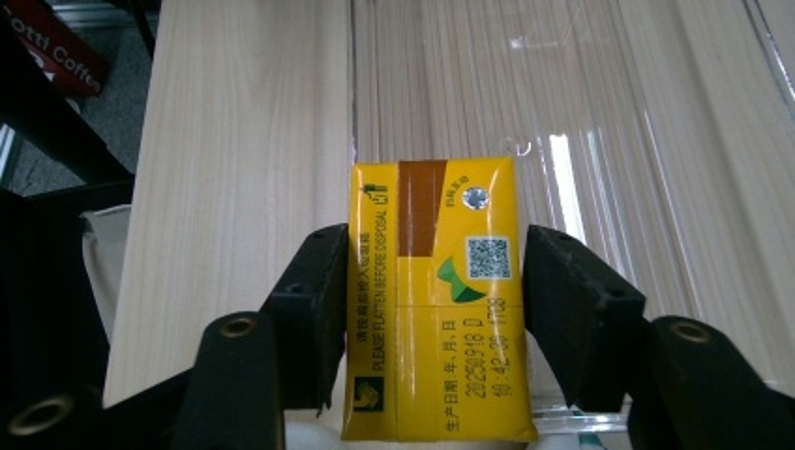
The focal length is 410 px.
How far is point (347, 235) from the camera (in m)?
0.08
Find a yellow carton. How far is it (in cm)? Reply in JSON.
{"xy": [435, 300], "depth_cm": 8.9}
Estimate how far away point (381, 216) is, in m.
0.09
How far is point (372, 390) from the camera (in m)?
0.08
